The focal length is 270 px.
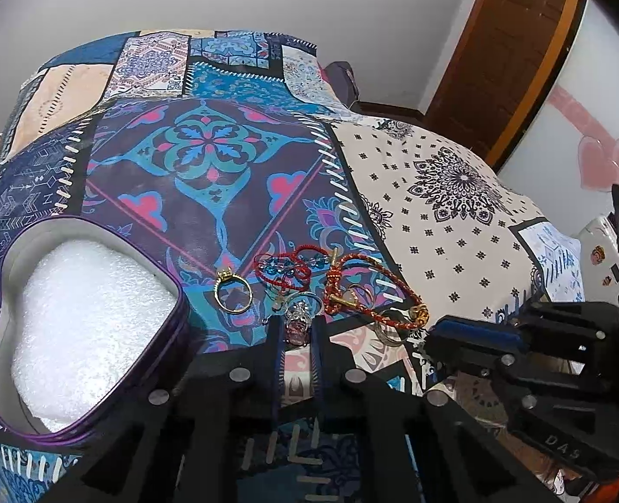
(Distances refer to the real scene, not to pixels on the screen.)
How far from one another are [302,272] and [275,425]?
9.4 cm

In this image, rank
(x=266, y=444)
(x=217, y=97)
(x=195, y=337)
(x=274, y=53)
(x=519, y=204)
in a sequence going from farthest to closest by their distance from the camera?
(x=274, y=53) > (x=217, y=97) > (x=519, y=204) > (x=195, y=337) > (x=266, y=444)

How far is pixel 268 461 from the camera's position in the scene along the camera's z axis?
0.264ft

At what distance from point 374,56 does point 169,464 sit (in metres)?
1.91

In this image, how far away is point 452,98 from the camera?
153.1 cm

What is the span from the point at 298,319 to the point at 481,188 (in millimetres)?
191

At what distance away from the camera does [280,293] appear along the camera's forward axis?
0.14m

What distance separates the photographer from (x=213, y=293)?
0.13m

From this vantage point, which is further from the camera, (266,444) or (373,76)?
(373,76)

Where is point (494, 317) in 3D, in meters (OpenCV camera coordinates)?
(0.117, 0.041, 0.134)

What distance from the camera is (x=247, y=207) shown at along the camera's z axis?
157 mm

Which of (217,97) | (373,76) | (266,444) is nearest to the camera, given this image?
(266,444)

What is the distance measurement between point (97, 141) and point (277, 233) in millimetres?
159

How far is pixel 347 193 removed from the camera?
0.19m

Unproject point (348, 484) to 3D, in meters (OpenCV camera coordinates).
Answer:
(0.018, 0.099, 0.080)

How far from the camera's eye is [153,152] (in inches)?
5.89

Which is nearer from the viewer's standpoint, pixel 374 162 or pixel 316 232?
pixel 316 232

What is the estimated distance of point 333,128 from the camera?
219 millimetres

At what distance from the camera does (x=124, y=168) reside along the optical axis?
14.0cm

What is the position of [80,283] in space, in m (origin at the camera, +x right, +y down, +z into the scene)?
(-0.096, 0.013, 0.080)

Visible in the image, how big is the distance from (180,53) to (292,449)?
2.176 ft

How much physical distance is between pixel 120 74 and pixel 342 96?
117.2 cm

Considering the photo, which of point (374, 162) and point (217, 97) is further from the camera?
point (217, 97)
